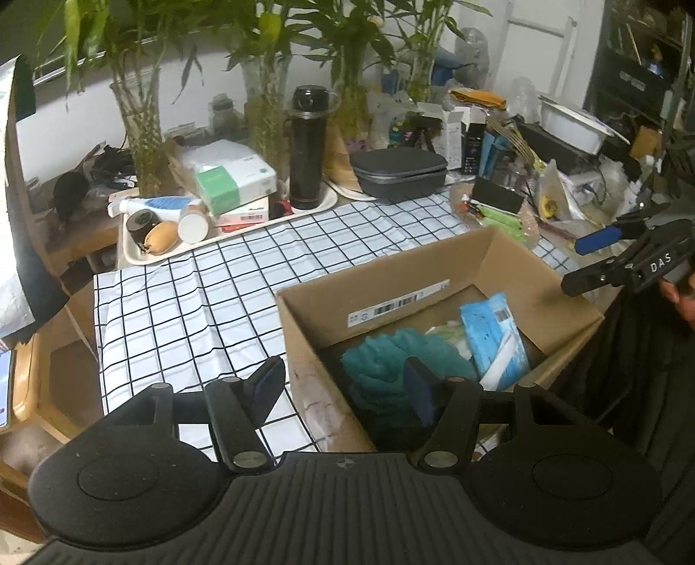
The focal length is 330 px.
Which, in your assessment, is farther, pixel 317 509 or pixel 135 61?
pixel 135 61

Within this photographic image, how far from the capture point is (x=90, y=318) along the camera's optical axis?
2.233 feet

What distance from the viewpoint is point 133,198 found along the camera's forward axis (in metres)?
0.58

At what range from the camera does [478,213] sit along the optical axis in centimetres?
63.6

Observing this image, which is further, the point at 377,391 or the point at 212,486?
the point at 377,391

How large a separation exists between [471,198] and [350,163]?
0.968 ft

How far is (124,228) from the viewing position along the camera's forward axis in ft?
1.71

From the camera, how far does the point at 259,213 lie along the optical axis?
56.0 centimetres

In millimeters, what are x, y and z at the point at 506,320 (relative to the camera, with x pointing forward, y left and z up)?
(326, -179, -35)

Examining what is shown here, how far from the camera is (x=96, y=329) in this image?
372 millimetres

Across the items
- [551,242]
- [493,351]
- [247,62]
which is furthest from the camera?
[551,242]

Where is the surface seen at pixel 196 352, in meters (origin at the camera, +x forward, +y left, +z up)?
(0.376, 0.189, -0.081)

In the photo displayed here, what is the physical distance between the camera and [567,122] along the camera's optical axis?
621 millimetres

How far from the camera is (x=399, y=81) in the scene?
107.4 cm

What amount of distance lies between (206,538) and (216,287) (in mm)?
458

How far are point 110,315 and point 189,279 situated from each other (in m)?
0.14

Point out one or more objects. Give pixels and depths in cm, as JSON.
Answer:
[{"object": "sponge", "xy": [382, 361], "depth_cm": 25.5}]

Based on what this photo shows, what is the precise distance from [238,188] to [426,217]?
37.3cm
